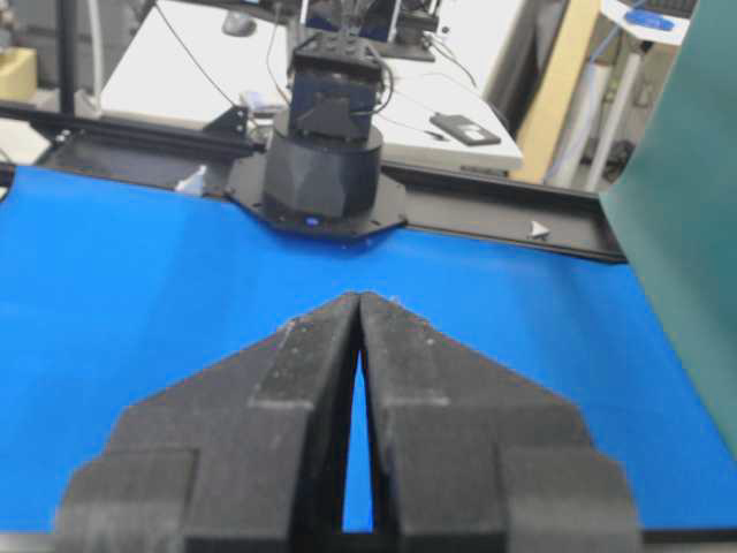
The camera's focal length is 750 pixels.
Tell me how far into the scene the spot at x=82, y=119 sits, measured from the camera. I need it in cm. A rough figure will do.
89
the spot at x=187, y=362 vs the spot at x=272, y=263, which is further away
spot at x=272, y=263
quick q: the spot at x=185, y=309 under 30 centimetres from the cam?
no
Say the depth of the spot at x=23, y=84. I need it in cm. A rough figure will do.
277
